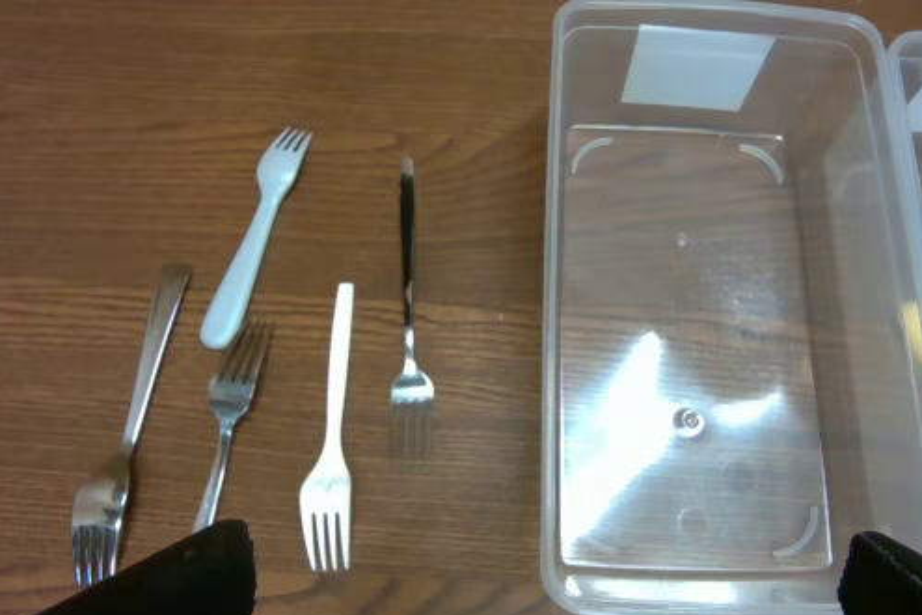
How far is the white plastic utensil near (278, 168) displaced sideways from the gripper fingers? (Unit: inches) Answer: Left: 7.0in.
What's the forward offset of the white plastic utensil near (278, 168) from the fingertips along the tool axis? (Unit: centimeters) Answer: Roughly 33.0cm.
